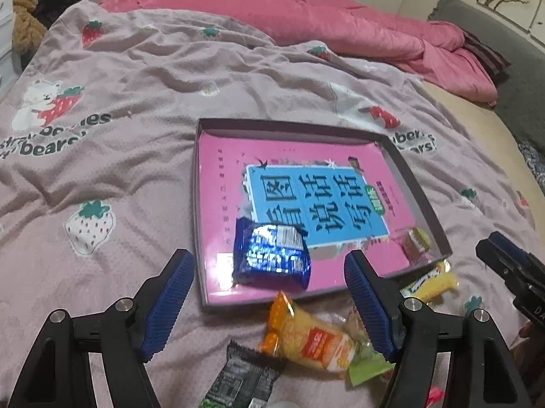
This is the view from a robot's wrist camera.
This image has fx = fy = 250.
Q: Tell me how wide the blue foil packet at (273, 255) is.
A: The estimated width of the blue foil packet at (273, 255) is 2.8 in.
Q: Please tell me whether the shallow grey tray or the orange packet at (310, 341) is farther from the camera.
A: In terms of distance to the camera, between the shallow grey tray and the orange packet at (310, 341) the larger belongs to the shallow grey tray.
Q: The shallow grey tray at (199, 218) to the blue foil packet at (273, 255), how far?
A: The distance separating the shallow grey tray and the blue foil packet at (273, 255) is roughly 3.1 in.
